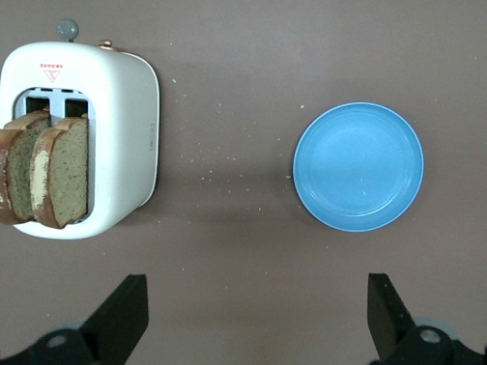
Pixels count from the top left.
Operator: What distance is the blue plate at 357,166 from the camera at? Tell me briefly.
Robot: The blue plate at 357,166 lies at roughly 0.581 meters from the camera.
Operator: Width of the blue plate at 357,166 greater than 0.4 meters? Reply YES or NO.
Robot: NO
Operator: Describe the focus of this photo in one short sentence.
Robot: The main objects are in reasonably clear focus.
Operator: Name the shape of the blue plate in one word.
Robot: round
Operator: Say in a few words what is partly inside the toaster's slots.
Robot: two slices of bread
